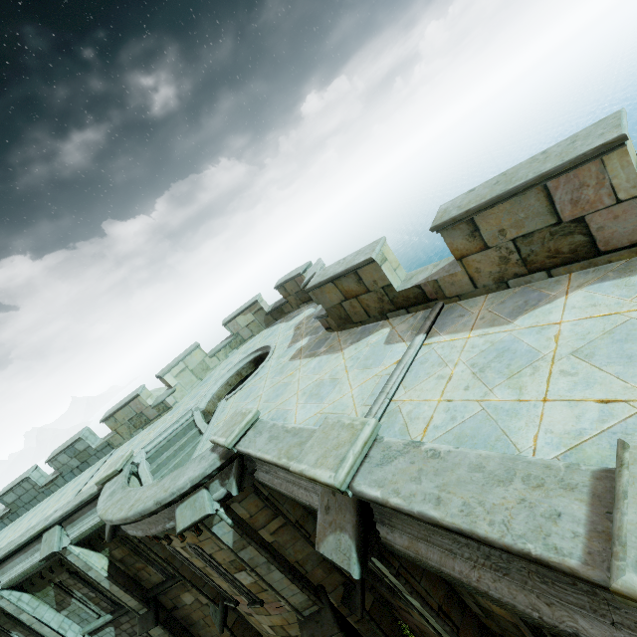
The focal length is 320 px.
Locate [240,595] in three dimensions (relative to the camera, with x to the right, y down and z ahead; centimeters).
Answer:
(-205, 728, 837)

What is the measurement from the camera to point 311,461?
3.92 meters

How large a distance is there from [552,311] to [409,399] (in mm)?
2115

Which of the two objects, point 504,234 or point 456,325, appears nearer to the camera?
point 504,234

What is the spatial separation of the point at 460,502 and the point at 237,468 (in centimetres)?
508

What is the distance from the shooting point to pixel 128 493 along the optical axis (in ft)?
26.3

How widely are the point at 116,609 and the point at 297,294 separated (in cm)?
1403

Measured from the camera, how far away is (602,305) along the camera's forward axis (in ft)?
11.8

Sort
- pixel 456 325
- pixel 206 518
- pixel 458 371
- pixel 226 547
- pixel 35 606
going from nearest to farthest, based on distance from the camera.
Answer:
pixel 458 371, pixel 456 325, pixel 206 518, pixel 226 547, pixel 35 606

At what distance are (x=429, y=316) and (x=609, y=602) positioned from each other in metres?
4.10

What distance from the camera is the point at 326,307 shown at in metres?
8.07

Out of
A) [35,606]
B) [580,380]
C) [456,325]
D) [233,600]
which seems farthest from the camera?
[35,606]

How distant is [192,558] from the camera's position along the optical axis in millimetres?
8070

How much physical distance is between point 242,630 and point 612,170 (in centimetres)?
1400

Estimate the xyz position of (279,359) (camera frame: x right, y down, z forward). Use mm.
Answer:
(-1209, 1271, 9797)

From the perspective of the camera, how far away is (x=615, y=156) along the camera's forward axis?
11.3 ft

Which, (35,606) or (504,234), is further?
(35,606)

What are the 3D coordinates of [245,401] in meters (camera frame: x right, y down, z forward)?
(-1.97, 2.24, 8.58)

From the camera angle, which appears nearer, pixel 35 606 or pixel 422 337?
pixel 422 337

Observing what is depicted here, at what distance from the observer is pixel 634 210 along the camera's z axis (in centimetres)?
362

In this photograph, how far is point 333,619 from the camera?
745 cm

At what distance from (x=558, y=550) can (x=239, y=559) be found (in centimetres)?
724

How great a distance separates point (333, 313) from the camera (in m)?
8.06
